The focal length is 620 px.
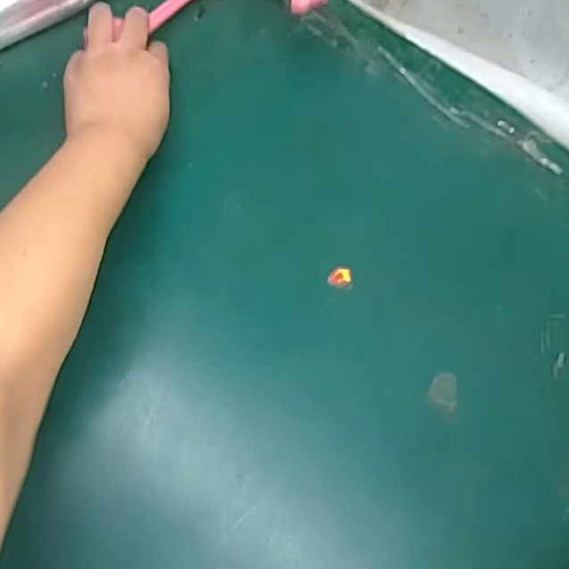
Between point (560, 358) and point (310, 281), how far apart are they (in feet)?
0.610

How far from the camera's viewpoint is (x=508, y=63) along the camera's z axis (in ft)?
1.781

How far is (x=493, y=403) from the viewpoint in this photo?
18.15 inches

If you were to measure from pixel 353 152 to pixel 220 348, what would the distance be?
0.192 metres

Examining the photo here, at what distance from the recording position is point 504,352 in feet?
1.554

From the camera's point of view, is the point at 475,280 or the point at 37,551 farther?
the point at 475,280

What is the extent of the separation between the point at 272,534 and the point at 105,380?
5.89 inches

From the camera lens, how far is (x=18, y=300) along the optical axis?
10.22 inches

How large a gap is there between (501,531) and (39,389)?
1.055 ft

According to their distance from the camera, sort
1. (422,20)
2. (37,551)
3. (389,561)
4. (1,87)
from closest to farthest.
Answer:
(37,551) < (389,561) < (1,87) < (422,20)

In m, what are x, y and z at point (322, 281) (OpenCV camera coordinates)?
(0.027, -0.002, 0.471)

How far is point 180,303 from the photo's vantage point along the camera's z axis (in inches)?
17.43

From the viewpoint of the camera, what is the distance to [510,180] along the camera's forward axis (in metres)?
0.516

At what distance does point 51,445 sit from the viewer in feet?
1.269

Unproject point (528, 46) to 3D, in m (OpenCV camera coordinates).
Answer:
(0.187, -0.186, 0.523)

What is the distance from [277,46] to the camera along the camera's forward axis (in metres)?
0.535

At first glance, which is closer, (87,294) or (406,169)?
(87,294)

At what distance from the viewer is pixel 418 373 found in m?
0.459

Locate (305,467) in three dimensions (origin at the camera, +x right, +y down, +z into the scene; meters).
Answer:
(0.013, 0.124, 0.427)

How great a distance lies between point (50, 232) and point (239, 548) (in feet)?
0.788

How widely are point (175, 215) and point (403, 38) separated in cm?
25.0

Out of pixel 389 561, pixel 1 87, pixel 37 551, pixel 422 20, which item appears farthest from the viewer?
pixel 422 20
